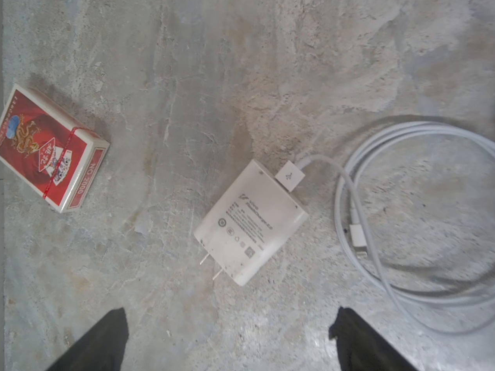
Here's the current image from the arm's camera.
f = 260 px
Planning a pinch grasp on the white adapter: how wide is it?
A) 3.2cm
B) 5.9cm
B
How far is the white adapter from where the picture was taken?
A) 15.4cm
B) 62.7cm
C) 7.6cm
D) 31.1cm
A
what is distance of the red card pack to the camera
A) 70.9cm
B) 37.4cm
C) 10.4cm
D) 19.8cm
D
